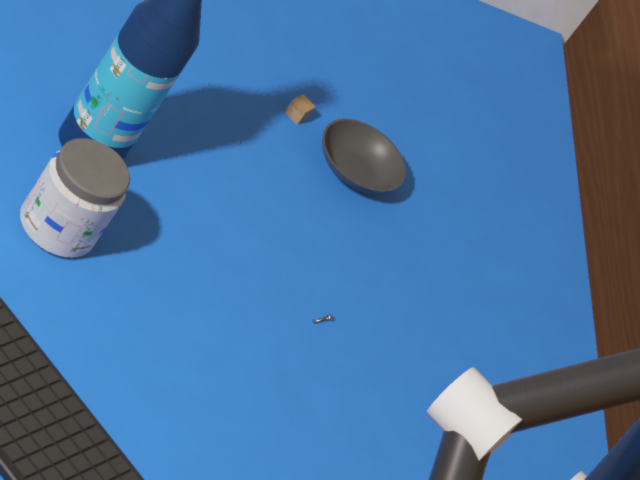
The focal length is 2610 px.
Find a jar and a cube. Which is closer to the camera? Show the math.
Jar: at (75, 197), depth: about 259.9 cm
Cube: at (300, 109), depth: about 297.0 cm
Compare the depths: 259.9 < 297.0
Closer to the camera: jar
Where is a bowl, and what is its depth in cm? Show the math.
Location: (362, 156)
Edges: (329, 123), (394, 188)
Size in pixels = sqrt((394 - 329)^2 + (188 - 123)^2) = 92 px
True size: about 10.5 cm
Distance from the camera = focal length * true size / size in pixels = 2610 * 10.5 / 92 = 297.9 cm
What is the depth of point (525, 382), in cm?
231.3
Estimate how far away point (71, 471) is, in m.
2.455
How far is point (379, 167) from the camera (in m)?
2.992
